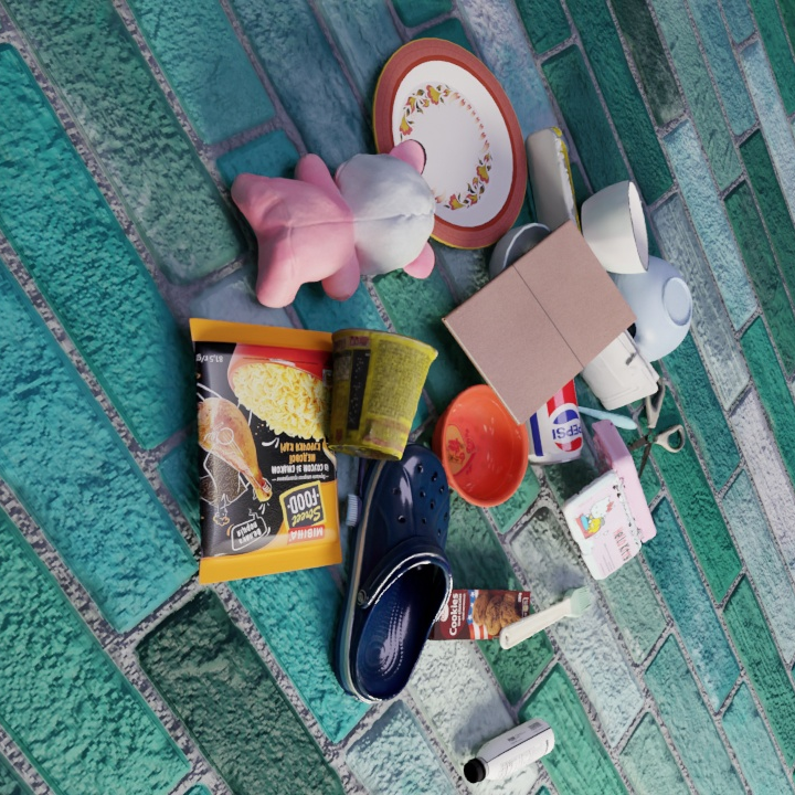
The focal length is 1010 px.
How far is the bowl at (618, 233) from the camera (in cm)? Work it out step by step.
Edges: (623, 180), (623, 274)
True size: about 11.8 cm
Apparent size = 274 - 180 = 94 px
Depth = focal length * true size / apparent size = 1010 * 11.8 / 94 = 126.8 cm
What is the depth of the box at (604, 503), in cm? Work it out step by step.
Edges: (592, 425), (635, 556)
True size: about 16.5 cm
Apparent size = sqrt((635 - 592)^2 + (556 - 425)^2) = 138 px
Depth = focal length * true size / apparent size = 1010 * 16.5 / 138 = 120.8 cm
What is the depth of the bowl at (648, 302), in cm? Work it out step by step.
Edges: (649, 256), (680, 344)
True size: about 12.3 cm
Apparent size = sqrt((680 - 649)^2 + (344 - 256)^2) = 93 px
Depth = focal length * true size / apparent size = 1010 * 12.3 / 93 = 133.6 cm
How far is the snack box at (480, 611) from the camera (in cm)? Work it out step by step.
Edges: (441, 613), (530, 613)
True size: about 9.5 cm
Apparent size = 530 - 441 = 89 px
Depth = focal length * true size / apparent size = 1010 * 9.5 / 89 = 107.8 cm
